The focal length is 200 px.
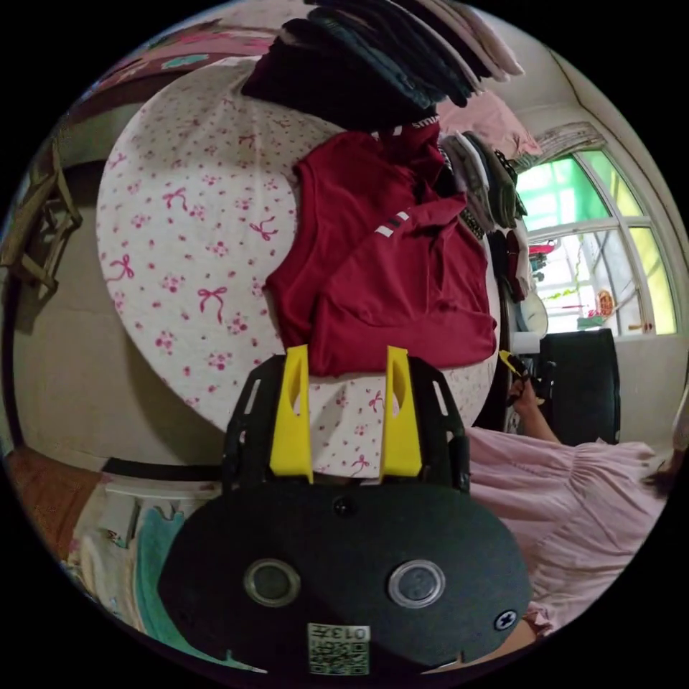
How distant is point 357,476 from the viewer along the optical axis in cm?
23.6

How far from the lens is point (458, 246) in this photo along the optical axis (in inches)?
18.61

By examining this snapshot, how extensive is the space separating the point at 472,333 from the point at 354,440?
15.67 inches

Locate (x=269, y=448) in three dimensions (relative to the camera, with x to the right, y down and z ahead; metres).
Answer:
(-0.029, 0.037, 0.066)

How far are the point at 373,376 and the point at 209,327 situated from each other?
0.191 metres

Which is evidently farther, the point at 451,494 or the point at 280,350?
the point at 280,350

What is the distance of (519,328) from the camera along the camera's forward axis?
0.983m

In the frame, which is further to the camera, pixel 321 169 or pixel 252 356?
pixel 321 169

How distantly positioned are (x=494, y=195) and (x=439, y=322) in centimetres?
55.0

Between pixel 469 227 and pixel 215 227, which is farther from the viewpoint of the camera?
pixel 469 227

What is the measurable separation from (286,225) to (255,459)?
0.220m

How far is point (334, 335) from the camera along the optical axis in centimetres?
21.0

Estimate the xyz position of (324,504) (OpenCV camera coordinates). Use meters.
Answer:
(-0.006, 0.043, 0.046)

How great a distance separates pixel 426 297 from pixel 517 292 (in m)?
0.947

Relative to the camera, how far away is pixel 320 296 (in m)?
0.205

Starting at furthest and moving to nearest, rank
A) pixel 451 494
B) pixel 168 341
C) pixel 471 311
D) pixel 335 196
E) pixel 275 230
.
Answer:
pixel 471 311 → pixel 335 196 → pixel 275 230 → pixel 168 341 → pixel 451 494

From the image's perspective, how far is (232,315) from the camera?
15.9cm

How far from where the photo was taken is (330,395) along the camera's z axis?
8.51 inches

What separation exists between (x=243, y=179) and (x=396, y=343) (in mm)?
279

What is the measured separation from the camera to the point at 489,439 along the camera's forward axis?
328 mm

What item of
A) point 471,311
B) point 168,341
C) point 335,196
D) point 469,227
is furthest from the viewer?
point 469,227

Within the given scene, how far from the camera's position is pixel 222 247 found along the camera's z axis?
15.1 cm

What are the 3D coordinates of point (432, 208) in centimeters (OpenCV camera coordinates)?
(15.8, -26.1, 30.1)
